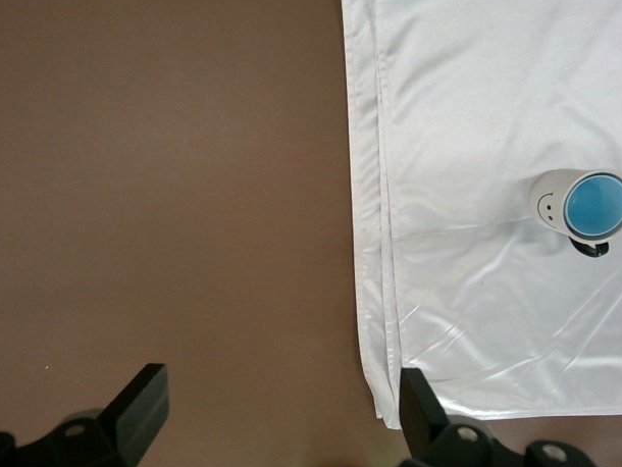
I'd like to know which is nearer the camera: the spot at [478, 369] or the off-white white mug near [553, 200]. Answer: off-white white mug near [553, 200]
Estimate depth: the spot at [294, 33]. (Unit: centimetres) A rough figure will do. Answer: 53
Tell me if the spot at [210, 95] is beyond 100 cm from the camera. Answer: no
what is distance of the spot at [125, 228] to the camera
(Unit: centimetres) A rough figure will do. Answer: 59
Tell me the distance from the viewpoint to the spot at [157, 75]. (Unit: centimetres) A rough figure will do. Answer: 54
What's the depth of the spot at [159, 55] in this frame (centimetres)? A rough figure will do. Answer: 54
